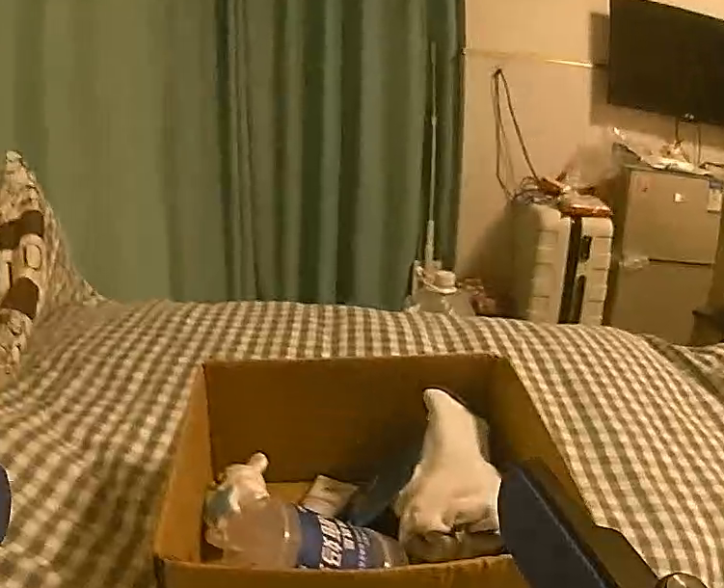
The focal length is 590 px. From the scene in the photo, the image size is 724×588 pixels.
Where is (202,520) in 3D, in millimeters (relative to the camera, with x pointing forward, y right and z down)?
(358, -100, 149)

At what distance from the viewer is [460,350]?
0.645 metres

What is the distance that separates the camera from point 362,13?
2088 millimetres

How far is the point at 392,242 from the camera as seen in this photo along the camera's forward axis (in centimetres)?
237.2

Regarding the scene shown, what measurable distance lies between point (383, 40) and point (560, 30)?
70.1cm

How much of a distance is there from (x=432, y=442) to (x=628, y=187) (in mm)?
1741

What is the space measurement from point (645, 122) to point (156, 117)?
1797 millimetres

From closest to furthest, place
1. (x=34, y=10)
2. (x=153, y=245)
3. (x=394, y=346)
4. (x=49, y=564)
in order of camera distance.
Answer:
(x=49, y=564)
(x=394, y=346)
(x=34, y=10)
(x=153, y=245)

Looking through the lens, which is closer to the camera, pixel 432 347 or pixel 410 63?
pixel 432 347

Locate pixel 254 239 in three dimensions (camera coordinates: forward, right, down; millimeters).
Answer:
(2373, -432, -221)

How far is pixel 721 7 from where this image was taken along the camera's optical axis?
1921 mm

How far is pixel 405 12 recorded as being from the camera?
210.8 centimetres

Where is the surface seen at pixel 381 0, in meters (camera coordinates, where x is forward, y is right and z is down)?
(2.100, 0.112, -1.126)

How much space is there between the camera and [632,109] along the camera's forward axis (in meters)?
2.081

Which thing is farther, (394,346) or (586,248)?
(586,248)

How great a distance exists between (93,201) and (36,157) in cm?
25.3

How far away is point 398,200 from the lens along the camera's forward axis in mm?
2322

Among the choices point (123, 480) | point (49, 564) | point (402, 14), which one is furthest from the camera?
point (402, 14)

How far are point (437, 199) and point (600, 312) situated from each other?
790 mm

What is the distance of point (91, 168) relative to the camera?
122.7 cm

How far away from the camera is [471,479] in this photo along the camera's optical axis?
332mm

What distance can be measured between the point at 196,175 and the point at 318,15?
31.61 inches

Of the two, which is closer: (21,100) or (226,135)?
(21,100)
